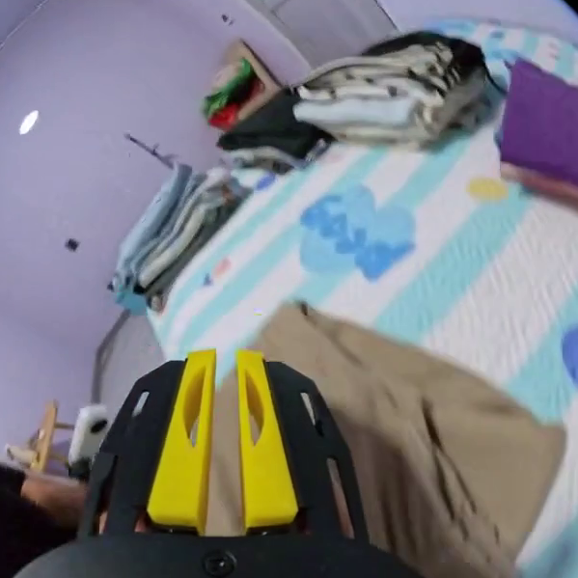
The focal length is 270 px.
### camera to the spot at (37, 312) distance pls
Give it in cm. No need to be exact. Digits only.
222

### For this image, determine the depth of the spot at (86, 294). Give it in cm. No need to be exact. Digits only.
250

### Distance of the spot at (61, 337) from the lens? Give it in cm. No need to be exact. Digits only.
253

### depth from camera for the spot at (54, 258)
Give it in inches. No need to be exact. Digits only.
84

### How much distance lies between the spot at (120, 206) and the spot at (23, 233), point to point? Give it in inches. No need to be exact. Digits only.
41

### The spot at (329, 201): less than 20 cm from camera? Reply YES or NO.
NO

